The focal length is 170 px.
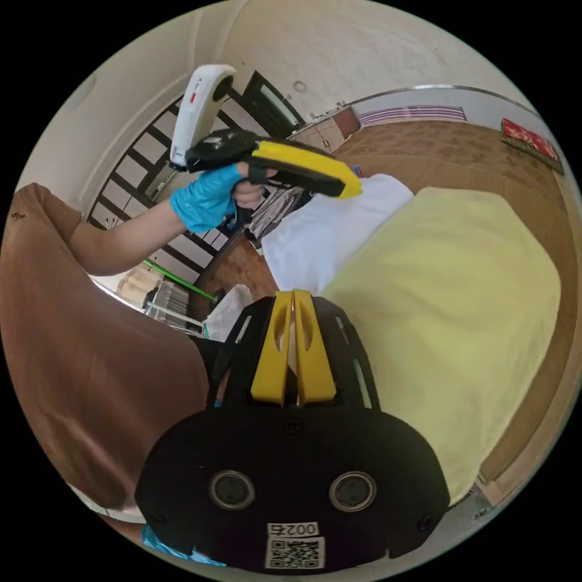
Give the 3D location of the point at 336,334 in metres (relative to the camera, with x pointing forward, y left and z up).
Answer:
(0.083, -0.022, -0.021)

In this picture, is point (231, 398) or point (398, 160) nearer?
point (231, 398)

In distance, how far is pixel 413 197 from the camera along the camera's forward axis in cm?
21.6

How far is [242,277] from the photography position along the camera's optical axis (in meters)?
2.602

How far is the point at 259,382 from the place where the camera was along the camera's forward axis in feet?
0.204

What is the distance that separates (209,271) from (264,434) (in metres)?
4.537

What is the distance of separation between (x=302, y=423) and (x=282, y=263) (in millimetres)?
328

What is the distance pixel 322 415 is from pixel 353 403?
0.052 ft

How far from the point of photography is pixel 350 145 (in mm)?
1390

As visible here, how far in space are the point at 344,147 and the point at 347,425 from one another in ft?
7.464

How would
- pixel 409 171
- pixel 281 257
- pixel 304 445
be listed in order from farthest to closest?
1. pixel 409 171
2. pixel 281 257
3. pixel 304 445

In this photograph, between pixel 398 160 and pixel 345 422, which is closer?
pixel 345 422

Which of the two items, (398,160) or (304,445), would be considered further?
(398,160)

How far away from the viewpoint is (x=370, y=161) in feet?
3.268

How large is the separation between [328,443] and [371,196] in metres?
0.326

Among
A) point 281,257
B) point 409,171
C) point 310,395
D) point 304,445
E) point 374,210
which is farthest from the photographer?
point 409,171

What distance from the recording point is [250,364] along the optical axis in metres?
0.068

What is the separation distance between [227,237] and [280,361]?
432.8cm

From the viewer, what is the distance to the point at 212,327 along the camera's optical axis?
1.252 meters

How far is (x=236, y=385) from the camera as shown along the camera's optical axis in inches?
2.37

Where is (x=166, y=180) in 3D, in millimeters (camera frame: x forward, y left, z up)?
(2592, 2790, 2470)

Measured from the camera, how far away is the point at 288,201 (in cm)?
122.1

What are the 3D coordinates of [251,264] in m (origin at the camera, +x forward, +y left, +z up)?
(2.623, 0.666, 0.466)
